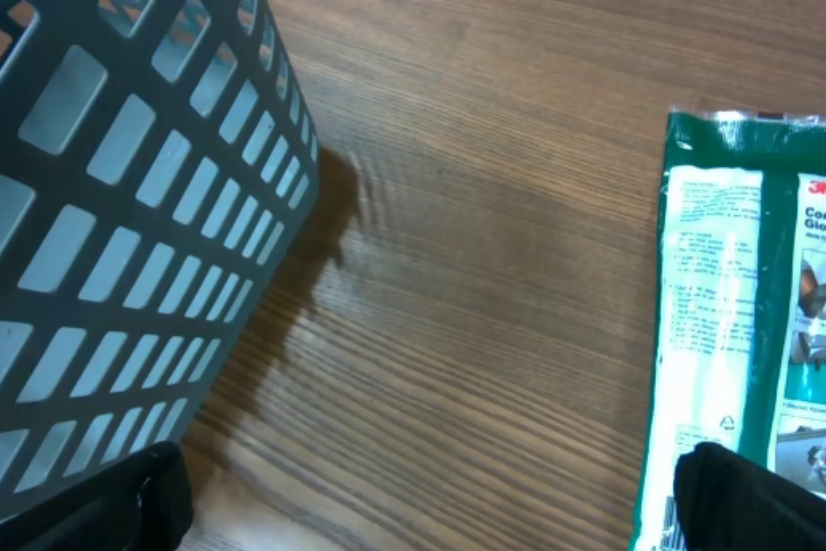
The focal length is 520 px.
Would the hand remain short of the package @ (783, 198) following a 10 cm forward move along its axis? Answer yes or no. Yes.
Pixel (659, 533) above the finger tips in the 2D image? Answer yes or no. No.
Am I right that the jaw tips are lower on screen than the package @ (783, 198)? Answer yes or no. Yes.
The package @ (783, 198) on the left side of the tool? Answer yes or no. No.
